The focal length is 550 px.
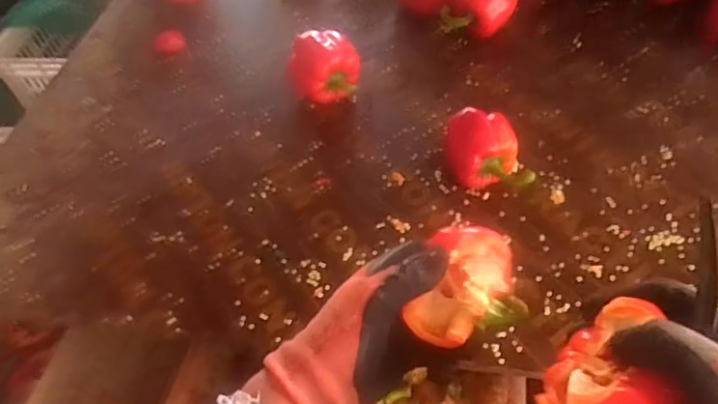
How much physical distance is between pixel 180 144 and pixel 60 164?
15.5cm

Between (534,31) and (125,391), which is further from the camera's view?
(534,31)

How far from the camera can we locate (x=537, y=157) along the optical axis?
2.074 feet

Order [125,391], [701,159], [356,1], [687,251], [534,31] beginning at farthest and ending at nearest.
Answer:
[356,1] → [534,31] → [125,391] → [701,159] → [687,251]

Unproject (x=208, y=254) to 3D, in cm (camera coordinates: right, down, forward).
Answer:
(-16.0, 5.6, 58.6)

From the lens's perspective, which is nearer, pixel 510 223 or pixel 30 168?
pixel 510 223

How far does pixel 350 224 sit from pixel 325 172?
84mm

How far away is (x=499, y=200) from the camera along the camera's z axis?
60.0cm

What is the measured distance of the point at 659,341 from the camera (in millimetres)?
285

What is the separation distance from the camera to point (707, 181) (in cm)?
58.7

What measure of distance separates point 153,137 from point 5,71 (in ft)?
1.975

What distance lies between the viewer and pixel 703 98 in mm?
668

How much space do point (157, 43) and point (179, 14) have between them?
0.089 meters

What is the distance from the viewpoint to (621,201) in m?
0.580

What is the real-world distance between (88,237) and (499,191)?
46.1 cm

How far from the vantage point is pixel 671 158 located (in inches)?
24.03

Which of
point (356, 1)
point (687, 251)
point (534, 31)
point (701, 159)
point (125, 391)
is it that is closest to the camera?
point (687, 251)

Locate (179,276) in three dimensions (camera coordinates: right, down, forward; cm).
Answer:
(-18.6, 7.7, 57.1)

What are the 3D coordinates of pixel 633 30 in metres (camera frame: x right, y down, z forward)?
(0.373, -0.233, 0.749)

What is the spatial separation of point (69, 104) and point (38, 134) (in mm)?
63

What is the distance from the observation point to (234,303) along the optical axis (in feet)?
1.805

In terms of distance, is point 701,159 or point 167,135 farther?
point 167,135

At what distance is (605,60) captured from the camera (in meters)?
0.726
